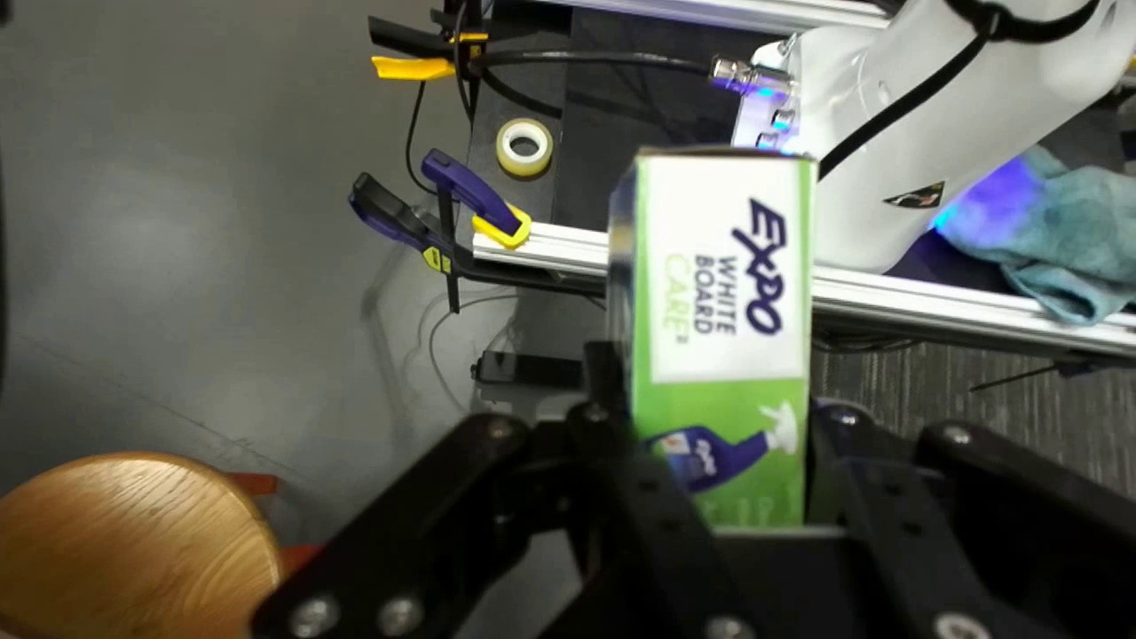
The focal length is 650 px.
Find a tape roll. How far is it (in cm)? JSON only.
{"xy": [524, 146], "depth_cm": 53.9}
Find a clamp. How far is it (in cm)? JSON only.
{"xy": [480, 201], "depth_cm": 44.4}
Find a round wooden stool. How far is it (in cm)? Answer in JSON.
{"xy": [132, 551], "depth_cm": 65.5}
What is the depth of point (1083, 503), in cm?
10.2
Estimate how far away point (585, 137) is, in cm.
53.1
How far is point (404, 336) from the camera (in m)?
1.468
